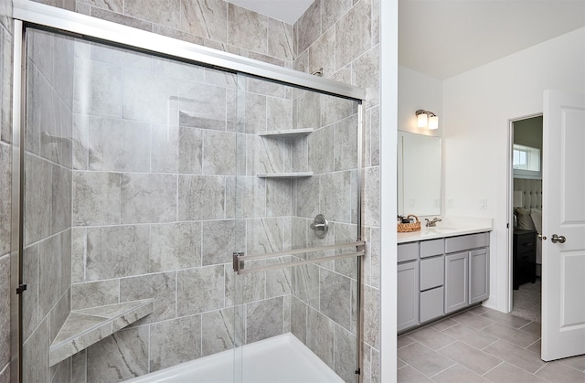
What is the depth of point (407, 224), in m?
2.676
